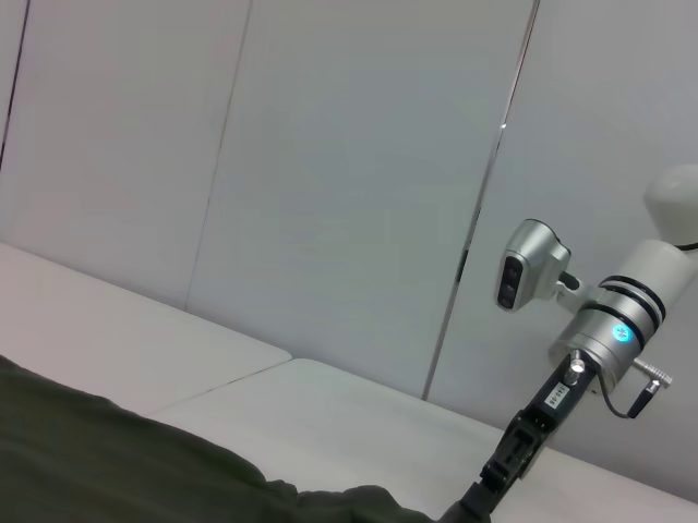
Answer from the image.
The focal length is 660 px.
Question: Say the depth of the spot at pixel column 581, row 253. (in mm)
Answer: Somewhere near 761 mm.

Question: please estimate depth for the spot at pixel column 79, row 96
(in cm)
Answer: Somewhere near 100.4 cm.

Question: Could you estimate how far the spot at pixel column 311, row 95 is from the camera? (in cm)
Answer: 87.1 cm or so.

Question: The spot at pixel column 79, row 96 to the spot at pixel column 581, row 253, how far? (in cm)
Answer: It comes to 74.9 cm.

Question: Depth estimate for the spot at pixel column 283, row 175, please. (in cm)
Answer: Looks like 89.3 cm.

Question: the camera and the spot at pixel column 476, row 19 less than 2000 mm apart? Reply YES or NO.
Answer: YES

